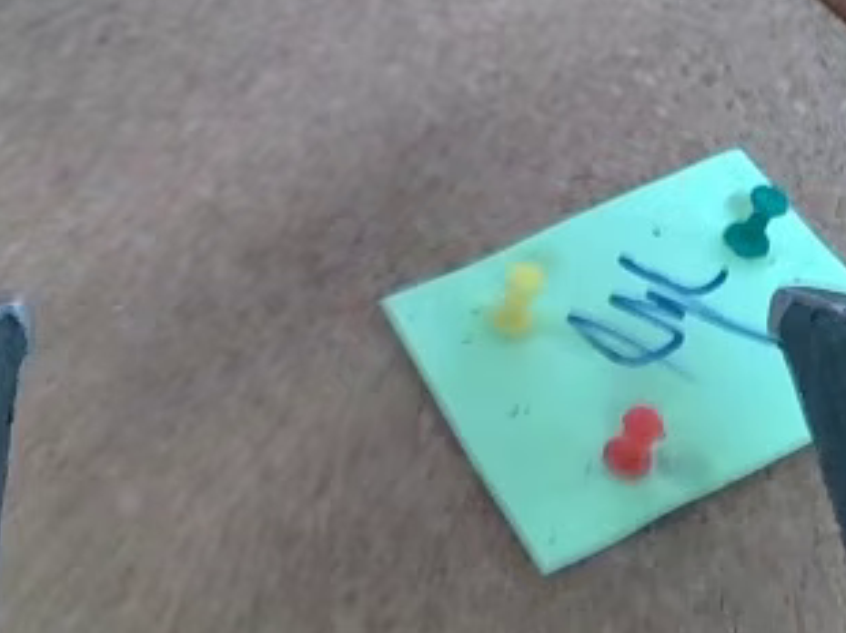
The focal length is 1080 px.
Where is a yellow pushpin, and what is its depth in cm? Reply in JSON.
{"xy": [517, 298], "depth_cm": 18.3}
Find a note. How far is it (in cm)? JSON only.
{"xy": [629, 347], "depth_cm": 17.9}
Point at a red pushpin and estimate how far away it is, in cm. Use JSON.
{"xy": [634, 437], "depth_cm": 16.9}
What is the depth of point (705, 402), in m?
0.174
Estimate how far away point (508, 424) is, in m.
0.172
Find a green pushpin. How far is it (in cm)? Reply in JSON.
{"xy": [751, 225], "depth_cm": 18.8}
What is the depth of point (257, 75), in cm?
21.0
